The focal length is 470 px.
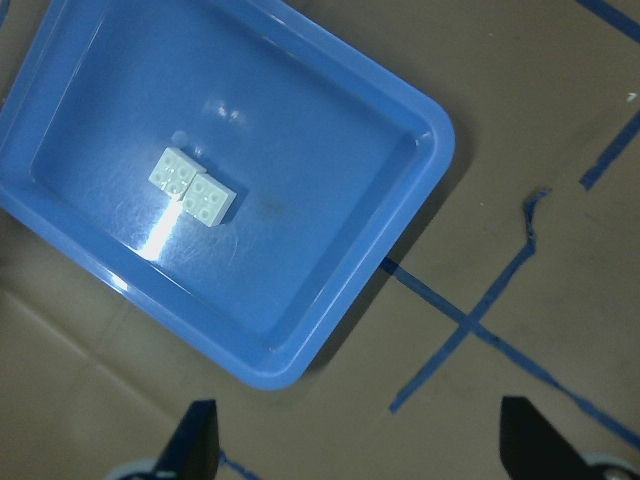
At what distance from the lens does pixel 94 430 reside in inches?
17.87

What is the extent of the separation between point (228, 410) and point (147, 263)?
0.499 ft

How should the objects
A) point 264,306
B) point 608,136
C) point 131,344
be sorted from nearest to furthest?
1. point 608,136
2. point 264,306
3. point 131,344

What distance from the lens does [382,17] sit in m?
0.354

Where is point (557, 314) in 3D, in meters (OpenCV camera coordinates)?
(0.182, 0.058, 0.359)

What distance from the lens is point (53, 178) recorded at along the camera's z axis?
424 mm

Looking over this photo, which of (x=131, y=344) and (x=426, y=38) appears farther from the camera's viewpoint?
(x=131, y=344)

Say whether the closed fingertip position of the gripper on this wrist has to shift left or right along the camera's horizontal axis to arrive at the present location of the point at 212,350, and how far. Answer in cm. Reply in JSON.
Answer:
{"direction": "left", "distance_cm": 10.3}

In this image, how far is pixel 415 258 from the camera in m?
0.373

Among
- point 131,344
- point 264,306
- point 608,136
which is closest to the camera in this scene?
point 608,136

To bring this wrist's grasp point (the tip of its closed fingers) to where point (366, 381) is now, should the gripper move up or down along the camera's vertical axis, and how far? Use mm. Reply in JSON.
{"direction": "down", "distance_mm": 62}

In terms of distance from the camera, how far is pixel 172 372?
42.9cm

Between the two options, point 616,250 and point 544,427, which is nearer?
point 544,427

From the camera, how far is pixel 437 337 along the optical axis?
0.379 m

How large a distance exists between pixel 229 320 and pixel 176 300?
49mm

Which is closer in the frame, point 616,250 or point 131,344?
point 616,250

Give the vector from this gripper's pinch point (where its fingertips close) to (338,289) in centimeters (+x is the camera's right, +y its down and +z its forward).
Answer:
(0.1, -1.9, 20.1)

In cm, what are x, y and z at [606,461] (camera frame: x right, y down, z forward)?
(22.6, 17.6, 36.7)

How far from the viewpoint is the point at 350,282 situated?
1.161ft

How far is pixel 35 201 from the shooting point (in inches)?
16.32

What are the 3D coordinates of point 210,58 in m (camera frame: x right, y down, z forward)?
(-0.092, -0.149, 0.381)

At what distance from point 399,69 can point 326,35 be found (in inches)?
2.49

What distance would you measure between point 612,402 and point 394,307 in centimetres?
18.3

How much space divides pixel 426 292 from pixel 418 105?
0.479 feet

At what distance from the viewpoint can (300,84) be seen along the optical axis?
0.371 meters

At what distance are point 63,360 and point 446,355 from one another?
1.180 feet

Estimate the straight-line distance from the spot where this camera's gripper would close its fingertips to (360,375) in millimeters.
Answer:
243
